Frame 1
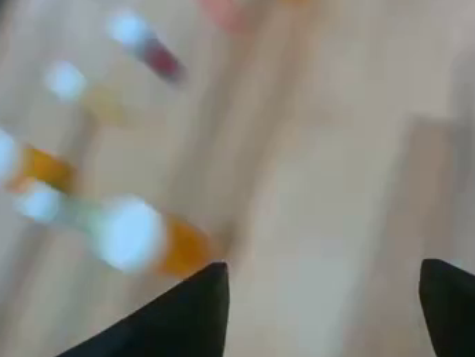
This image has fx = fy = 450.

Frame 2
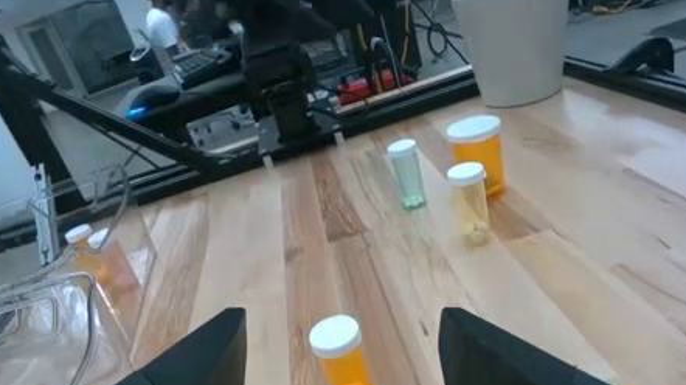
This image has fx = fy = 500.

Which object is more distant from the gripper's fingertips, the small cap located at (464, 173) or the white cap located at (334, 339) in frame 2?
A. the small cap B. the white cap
A. the small cap
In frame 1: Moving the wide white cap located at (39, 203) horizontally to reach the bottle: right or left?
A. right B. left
A. right
